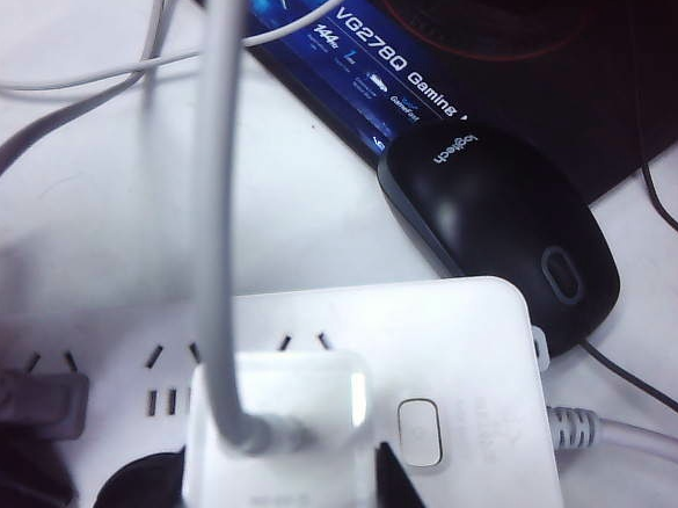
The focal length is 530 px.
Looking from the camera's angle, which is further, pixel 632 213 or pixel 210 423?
pixel 632 213

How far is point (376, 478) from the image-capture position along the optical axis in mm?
88

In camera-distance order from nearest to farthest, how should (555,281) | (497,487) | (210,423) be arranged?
1. (210,423)
2. (497,487)
3. (555,281)

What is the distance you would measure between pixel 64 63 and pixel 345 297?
0.717 ft

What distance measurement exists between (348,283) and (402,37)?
140 millimetres

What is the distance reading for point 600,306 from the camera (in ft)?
0.701

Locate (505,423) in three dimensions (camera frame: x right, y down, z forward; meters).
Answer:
(0.046, 0.047, 0.147)

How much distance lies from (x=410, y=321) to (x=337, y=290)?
25 millimetres

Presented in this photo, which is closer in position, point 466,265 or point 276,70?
point 466,265

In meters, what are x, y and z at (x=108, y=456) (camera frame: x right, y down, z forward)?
(-0.065, 0.057, 0.150)

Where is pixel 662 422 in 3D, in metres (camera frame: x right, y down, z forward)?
(0.134, 0.070, 0.221)

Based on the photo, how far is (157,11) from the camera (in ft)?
0.966

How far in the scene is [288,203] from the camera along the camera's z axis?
25.4cm

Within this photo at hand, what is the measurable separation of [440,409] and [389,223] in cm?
11.8

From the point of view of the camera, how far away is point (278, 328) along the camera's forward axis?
0.531ft

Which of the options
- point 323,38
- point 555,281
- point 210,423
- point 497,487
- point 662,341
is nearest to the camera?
point 210,423

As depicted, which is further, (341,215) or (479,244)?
(341,215)

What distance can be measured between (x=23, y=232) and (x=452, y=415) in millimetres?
205

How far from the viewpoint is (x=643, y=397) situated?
225mm

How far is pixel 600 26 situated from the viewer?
289 millimetres

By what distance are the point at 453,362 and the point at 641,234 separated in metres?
0.154

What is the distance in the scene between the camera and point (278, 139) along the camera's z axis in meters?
0.268

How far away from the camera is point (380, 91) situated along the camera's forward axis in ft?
0.884
